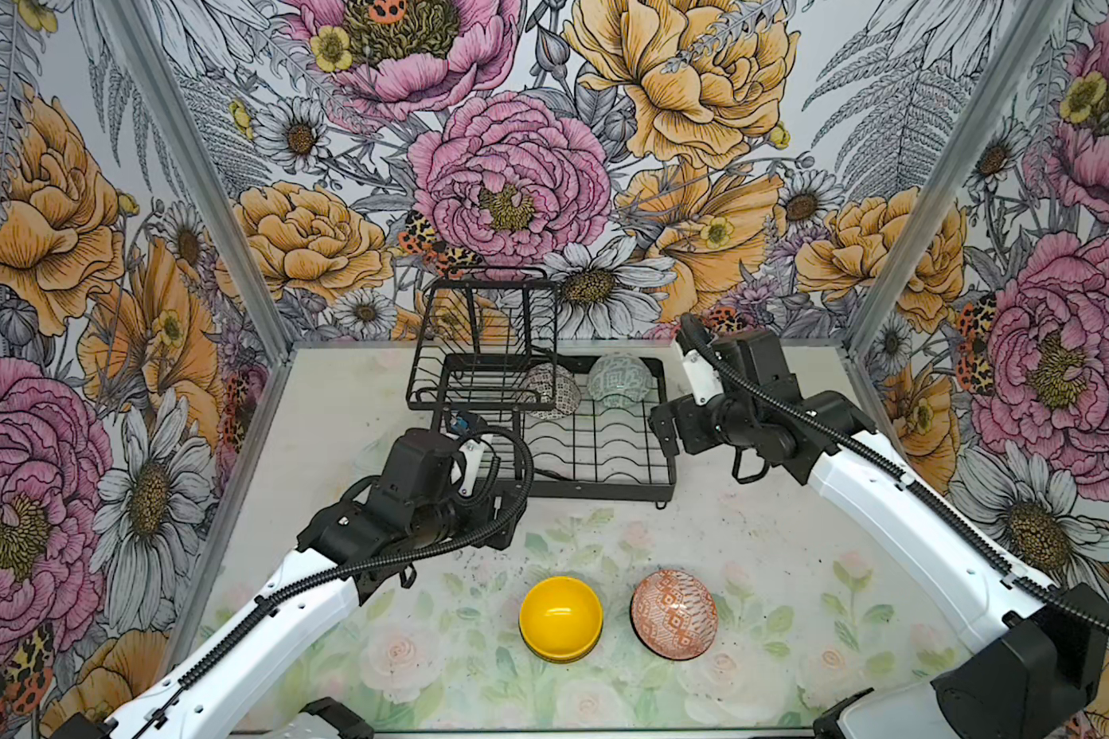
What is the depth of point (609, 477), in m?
1.012
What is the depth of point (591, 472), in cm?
102.0
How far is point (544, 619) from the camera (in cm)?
84.1
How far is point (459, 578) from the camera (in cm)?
92.2
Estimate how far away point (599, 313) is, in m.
1.223
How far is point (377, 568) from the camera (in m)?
0.534
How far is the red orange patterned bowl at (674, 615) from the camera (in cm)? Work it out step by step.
Real span ≈ 12.4 cm
Opposite edges: (629, 615), (720, 615)
Span in pixels = 720 - 629 = 91 px
Focal length ≈ 610 px
Distance = focal length * real span / span in pixels = 610 * 12.4 / 91 = 83.1 cm
